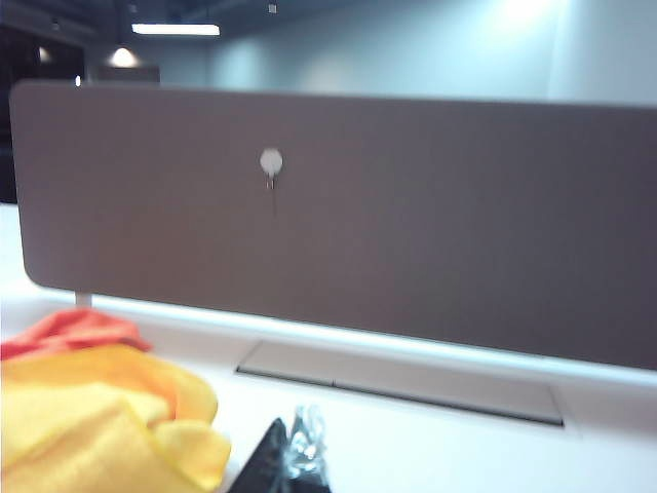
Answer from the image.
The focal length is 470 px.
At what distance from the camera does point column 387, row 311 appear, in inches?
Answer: 25.0 inches
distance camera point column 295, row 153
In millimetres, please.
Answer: 612 millimetres
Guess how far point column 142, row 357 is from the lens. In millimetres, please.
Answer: 430 millimetres
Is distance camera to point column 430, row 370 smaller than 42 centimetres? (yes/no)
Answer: No
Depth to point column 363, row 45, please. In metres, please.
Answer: 3.104 metres
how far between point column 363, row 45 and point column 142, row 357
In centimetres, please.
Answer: 305.2 centimetres
